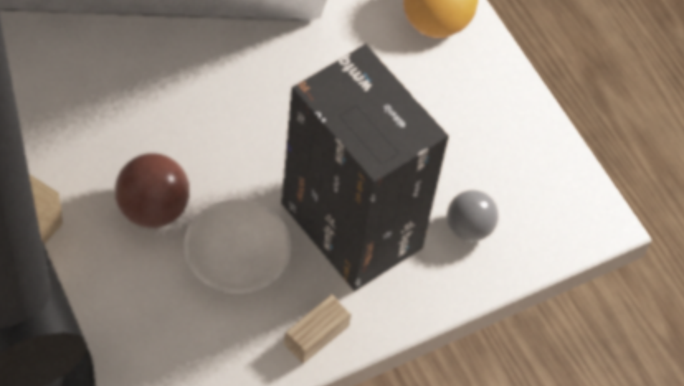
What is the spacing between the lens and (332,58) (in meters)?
1.401

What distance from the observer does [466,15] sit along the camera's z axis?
1.385 metres

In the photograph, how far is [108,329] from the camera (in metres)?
1.264

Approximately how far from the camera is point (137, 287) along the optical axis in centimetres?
128.3

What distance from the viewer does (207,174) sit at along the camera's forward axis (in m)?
1.338

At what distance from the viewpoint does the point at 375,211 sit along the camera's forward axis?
47.22 inches

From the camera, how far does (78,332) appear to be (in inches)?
43.23
